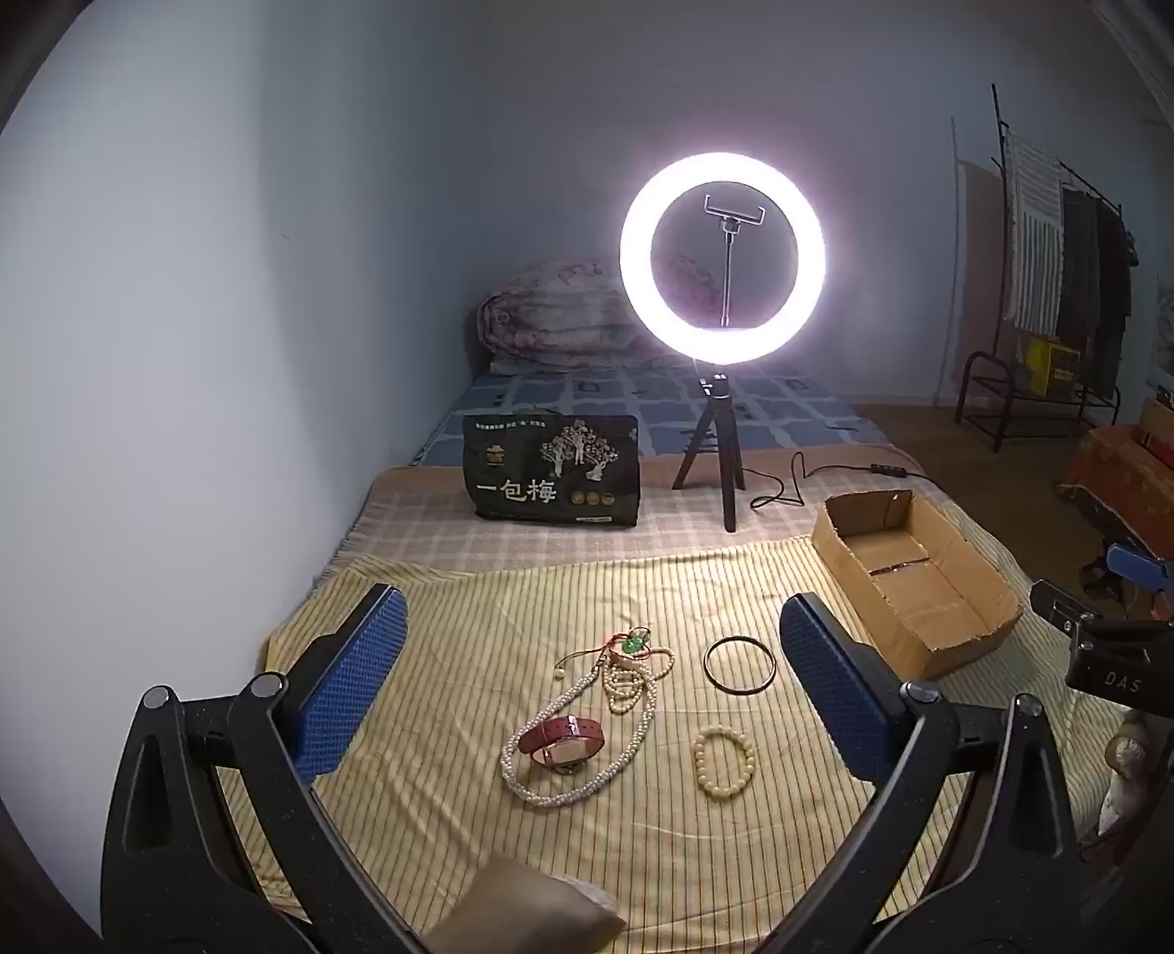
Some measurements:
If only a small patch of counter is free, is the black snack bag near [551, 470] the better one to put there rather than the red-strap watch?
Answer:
no
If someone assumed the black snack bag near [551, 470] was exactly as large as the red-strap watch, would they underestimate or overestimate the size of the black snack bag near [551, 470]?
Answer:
underestimate
